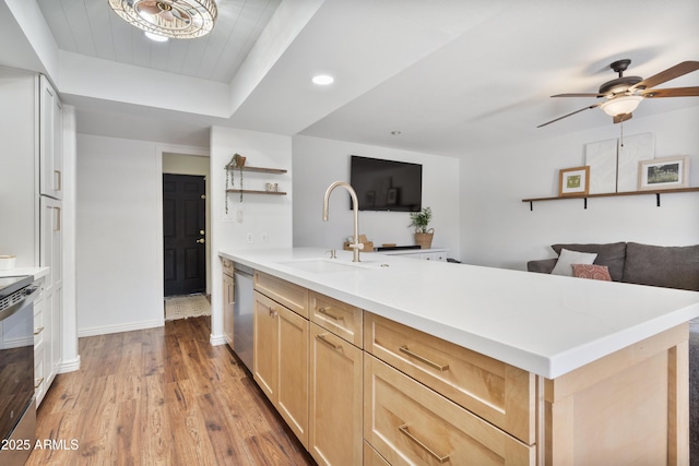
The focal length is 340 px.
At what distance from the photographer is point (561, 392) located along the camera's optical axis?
2.07 feet

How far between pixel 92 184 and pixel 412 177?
13.0 ft

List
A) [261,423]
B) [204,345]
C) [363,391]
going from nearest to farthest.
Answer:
1. [363,391]
2. [261,423]
3. [204,345]

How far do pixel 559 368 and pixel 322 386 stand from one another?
0.99 meters

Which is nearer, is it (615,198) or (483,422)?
(483,422)

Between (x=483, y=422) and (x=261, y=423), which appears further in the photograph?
(x=261, y=423)

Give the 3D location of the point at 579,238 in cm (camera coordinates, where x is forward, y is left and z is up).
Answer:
(426, -288, -7)

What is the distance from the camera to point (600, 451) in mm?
748

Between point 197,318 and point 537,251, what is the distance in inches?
178

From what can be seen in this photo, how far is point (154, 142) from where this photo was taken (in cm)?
371

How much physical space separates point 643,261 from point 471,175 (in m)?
2.62

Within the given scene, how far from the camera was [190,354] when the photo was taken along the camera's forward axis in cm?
292

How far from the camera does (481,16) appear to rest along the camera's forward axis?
5.04 ft

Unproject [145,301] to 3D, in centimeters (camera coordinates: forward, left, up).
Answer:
(370, 222, -75)

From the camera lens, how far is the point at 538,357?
578 millimetres

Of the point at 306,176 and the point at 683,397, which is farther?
the point at 306,176

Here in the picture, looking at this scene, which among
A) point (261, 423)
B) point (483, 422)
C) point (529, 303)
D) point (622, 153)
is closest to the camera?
point (483, 422)

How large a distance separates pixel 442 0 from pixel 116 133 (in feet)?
11.0

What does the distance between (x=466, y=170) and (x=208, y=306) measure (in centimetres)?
448

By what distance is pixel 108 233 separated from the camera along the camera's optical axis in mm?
3557

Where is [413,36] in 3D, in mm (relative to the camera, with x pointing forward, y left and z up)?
(1685, -317, 974)

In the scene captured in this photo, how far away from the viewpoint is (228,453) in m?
1.63

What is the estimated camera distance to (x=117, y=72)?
255 centimetres
